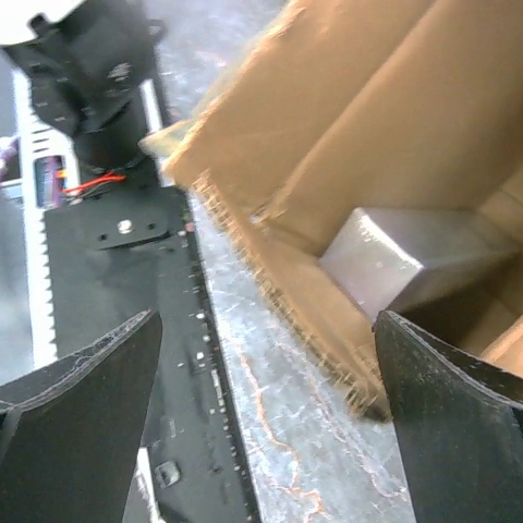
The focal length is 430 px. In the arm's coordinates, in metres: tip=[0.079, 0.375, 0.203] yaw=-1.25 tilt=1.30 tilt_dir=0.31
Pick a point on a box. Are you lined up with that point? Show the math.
Box: at (477, 106)
Where the gripper would land if it went straight down: (257, 395)
Gap right in the image ≈ 0.107 m
Gap up in the image ≈ 0.120 m
Image right, in the arm's axes = (cos(yaw), sin(yaw)) = (cos(-1.25), sin(-1.25)) = (0.315, -0.949)
Image up, in the arm's axes = (-sin(yaw), cos(yaw)) = (0.949, 0.315)
Move = gap right · image right + gap up · image up = 0.107 · (0.315, -0.949) + 0.120 · (0.949, 0.315) = (0.148, -0.064) m
New position = tip + move = (0.079, 0.375) + (0.148, -0.064) = (0.227, 0.311) m
Length of the move = √(0.148² + (-0.064)²) = 0.161 m
Lined up (within 0.02 m)? 0.161 ≥ 0.02, so no
